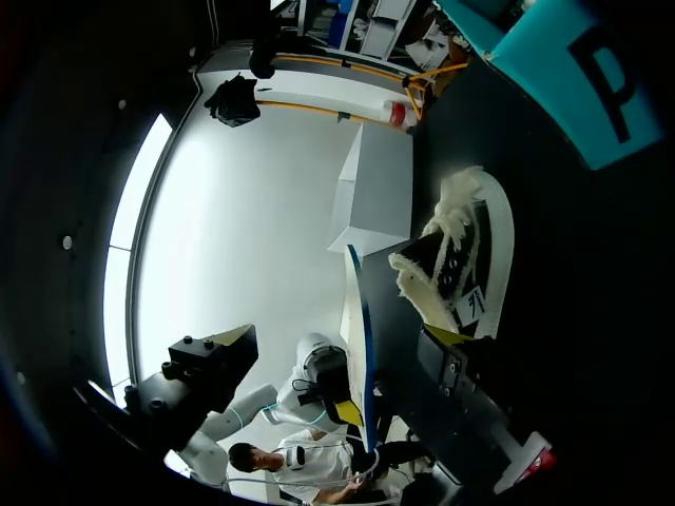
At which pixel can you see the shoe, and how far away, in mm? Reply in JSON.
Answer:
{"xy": [464, 248], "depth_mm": 201}

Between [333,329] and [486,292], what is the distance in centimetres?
152.4

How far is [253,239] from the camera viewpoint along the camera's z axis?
1.59 meters

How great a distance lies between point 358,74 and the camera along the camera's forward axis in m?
1.66

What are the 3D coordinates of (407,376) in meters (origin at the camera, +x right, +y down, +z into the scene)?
(0.130, 0.241, 0.362)

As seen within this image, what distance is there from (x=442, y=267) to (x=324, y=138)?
6.247 ft

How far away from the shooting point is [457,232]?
203mm

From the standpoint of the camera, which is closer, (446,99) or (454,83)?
(454,83)

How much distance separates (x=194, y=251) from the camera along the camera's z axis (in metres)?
1.49

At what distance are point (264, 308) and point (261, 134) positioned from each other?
1486 millimetres

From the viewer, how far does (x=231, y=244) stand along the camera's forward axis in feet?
5.10

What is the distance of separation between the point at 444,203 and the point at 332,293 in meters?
1.47

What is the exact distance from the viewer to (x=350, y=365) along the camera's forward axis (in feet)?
0.77

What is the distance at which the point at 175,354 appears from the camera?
0.211ft

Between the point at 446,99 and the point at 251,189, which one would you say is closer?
the point at 446,99

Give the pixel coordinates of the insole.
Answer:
(357, 337)

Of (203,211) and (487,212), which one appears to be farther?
(203,211)

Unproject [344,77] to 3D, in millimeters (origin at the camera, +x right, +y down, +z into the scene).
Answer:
(45, -1641, 1628)

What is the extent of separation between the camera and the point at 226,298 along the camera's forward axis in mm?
1490
